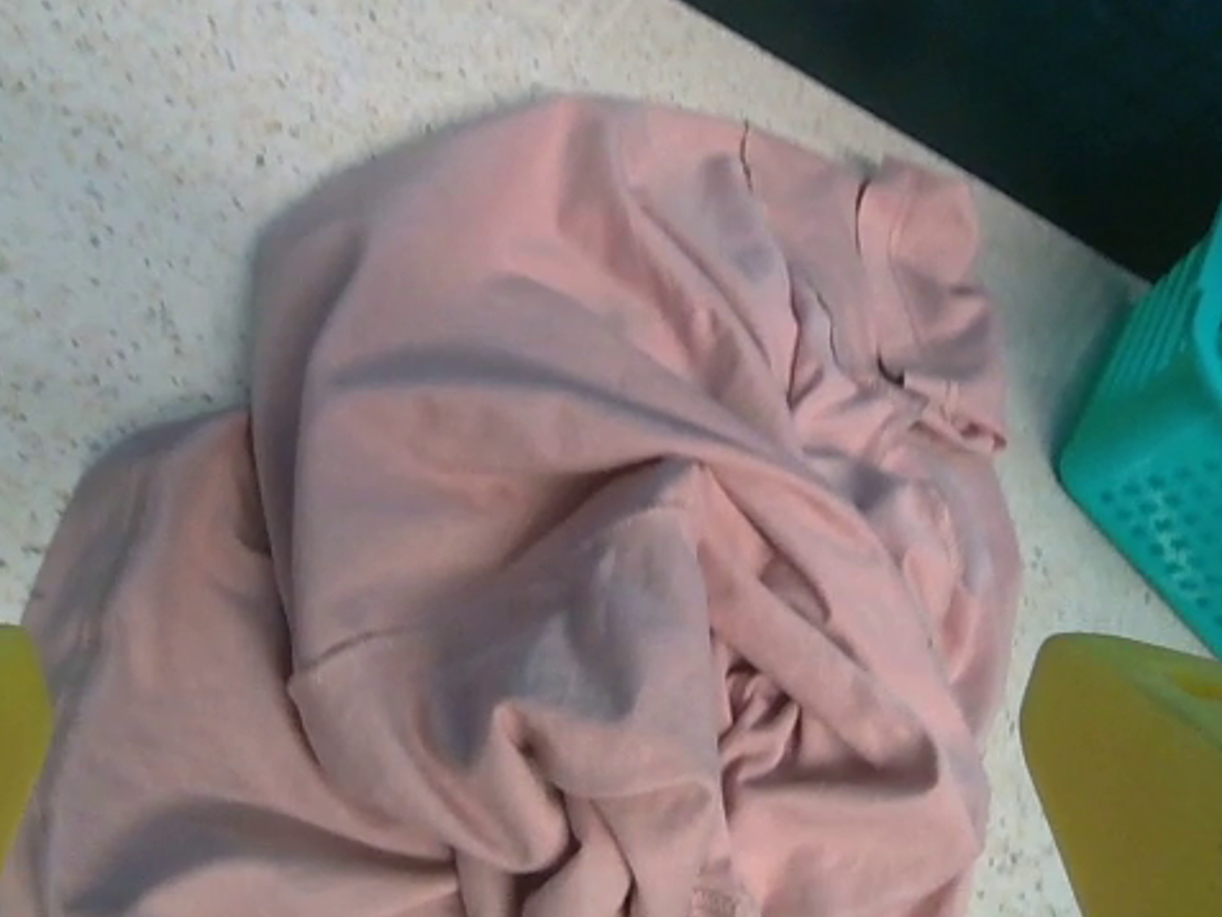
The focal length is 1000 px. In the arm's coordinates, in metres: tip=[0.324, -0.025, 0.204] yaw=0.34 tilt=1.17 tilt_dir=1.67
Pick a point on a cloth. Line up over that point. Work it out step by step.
Cloth: pixel (544, 808)
Going straight down, the gripper lands at: (150, 884)
Gap right in the image ~ 0.081 m
Gap up in the image ~ 0.018 m
Image right, in the arm's axes = (cos(yaw), sin(yaw)) = (cos(0.34), sin(0.34)) = (0.943, 0.333)
Image up, in the arm's axes = (-sin(yaw), cos(yaw)) = (-0.333, 0.943)
Move = gap right * image right + gap up * image up = 0.081 * (0.943, 0.333) + 0.018 * (-0.333, 0.943) = (0.070, 0.044) m
New position = tip + move = (0.324, -0.025) + (0.070, 0.044) = (0.394, 0.019) m
Distance to move = sqrt(0.070**2 + 0.044**2) = 0.083 m
Lined up before the move (within 0.02 m)? 0.083 >= 0.02, so no
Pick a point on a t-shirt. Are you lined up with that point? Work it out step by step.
T-shirt: pixel (595, 549)
Going straight down, the gripper lands at: (150, 884)
Gap right in the image ~ 0.093 m
Gap up in the image ~ 0.084 m
Image right, in the arm's axes = (cos(yaw), sin(yaw)) = (cos(0.34), sin(0.34)) = (0.943, 0.333)
Image up, in the arm's axes = (-sin(yaw), cos(yaw)) = (-0.333, 0.943)
Move = gap right * image right + gap up * image up = 0.093 * (0.943, 0.333) + 0.084 * (-0.333, 0.943) = (0.060, 0.110) m
New position = tip + move = (0.324, -0.025) + (0.060, 0.110) = (0.384, 0.085) m
Distance to move = sqrt(0.060**2 + 0.110**2) = 0.125 m
Lined up (within 0.02 m)? 0.125 >= 0.02, so no
